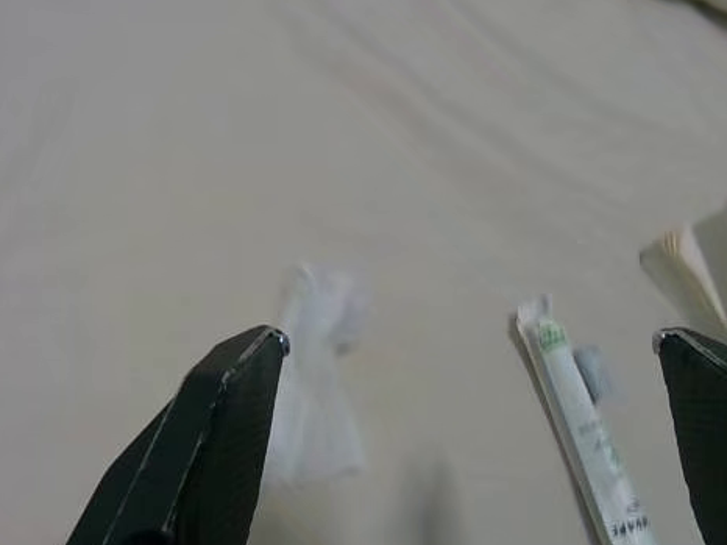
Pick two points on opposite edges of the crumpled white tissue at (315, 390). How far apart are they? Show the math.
True span ≈ 10.6 cm
Opposite edges: (315, 480), (317, 266)
Span in the image = √((317 - 315)² + (480 - 266)²) = 214 px
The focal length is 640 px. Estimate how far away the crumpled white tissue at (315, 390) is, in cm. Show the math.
Depth = focal length · true span / span in the image = 640 · 10.6 / 214 = 31.7 cm
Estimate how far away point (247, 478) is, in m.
0.089
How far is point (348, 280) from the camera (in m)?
0.328
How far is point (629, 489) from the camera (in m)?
0.281
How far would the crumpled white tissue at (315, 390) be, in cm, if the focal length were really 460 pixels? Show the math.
Depth = focal length · true span / span in the image = 460 · 10.6 / 214 = 22.8 cm
